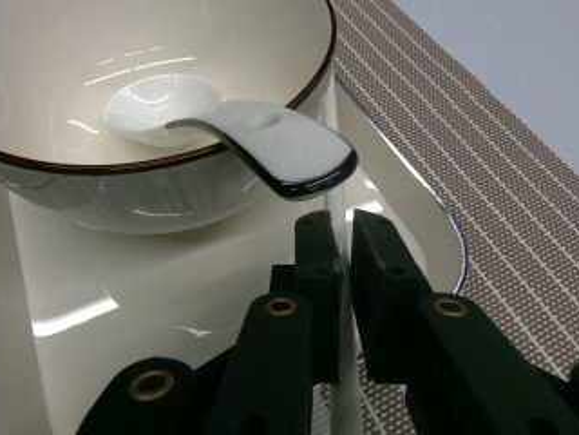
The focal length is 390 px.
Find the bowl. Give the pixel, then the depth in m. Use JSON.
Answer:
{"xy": [29, 64], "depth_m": 0.134}

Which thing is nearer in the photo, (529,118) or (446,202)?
(446,202)

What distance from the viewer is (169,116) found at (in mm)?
159

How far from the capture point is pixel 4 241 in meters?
0.14

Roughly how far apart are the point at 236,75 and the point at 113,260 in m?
0.09

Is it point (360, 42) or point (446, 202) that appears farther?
point (360, 42)

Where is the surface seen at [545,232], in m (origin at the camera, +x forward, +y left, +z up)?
(0.159, -0.107, -0.006)

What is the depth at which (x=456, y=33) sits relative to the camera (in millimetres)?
234

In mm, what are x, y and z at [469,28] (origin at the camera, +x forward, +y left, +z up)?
(237, -112, 117)

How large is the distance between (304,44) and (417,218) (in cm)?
7.6

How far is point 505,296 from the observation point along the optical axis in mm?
143

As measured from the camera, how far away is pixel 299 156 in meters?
0.07

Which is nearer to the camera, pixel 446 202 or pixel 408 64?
pixel 446 202

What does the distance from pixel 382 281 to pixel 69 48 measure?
0.463 ft

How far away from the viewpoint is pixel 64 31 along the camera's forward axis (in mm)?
143

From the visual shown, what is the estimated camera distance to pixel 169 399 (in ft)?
0.18

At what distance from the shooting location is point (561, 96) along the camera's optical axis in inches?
8.13
